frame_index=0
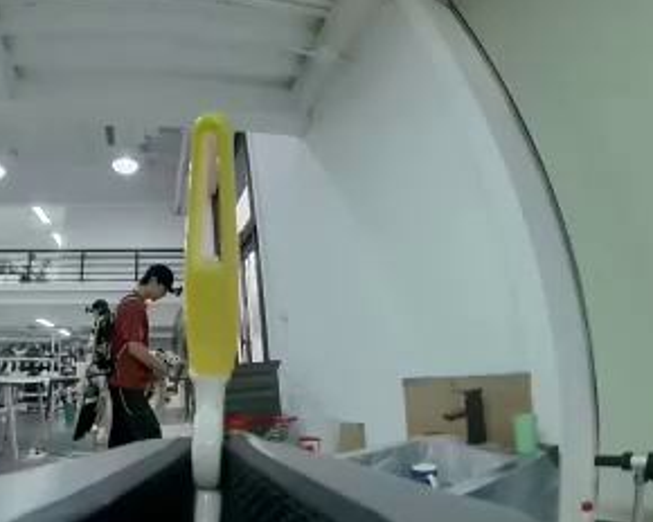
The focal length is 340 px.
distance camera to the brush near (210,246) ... 0.10 m.
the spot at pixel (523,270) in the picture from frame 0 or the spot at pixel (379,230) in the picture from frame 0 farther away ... The spot at pixel (379,230) in the picture from frame 0.
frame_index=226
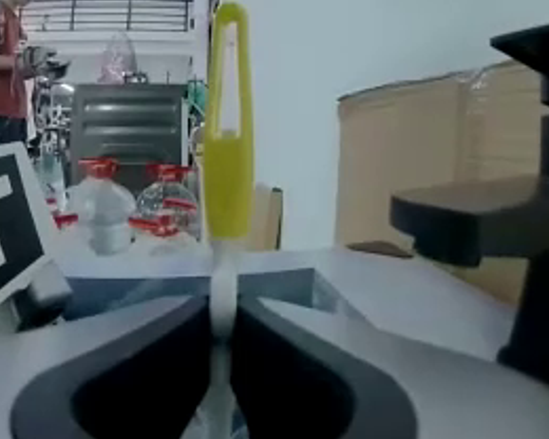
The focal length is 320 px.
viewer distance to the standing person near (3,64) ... 0.97 m.
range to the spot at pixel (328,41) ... 0.59 m.
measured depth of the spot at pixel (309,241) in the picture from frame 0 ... 2.39 m.
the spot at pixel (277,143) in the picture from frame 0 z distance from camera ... 2.85 m.
